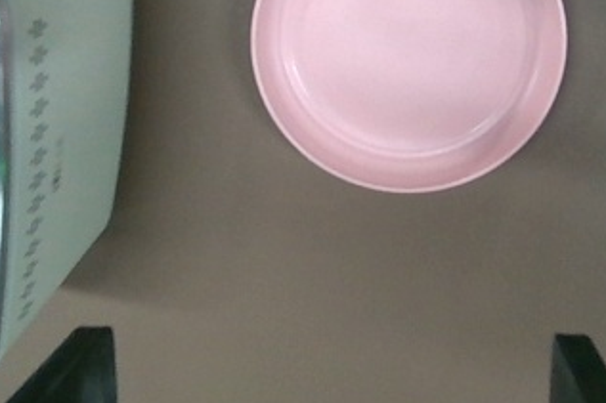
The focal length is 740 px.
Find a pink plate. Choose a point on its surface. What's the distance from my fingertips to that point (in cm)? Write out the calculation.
Where the fingertips would meet: pixel (334, 374), depth: about 16.4 cm
Pink plate: pixel (410, 20), depth: about 48.6 cm
Forward = object depth - fingertip depth = 48.6 - 16.4 = 32.2 cm
Right of the fingertips: about 2.9 cm
Down from the fingertips: about -11.1 cm
Total distance = sqrt(forward^2 + right^2 + down^2) = sqrt(32.2^2 + 2.9^2 + (-11.1)^2) = 34.2 cm
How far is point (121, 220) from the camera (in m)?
0.54
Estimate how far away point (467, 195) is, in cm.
52.3
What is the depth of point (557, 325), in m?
0.55
